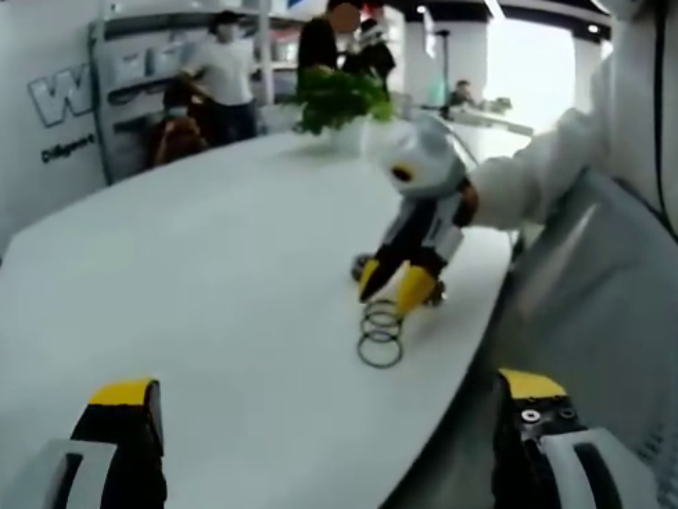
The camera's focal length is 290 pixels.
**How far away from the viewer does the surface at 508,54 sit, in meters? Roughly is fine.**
3.43 meters

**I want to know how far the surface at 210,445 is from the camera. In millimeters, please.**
185 millimeters

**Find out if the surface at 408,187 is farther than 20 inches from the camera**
no

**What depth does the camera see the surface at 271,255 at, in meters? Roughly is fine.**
0.42 meters

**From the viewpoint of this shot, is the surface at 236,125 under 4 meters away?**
yes

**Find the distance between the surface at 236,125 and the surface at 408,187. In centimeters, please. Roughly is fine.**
198 centimeters

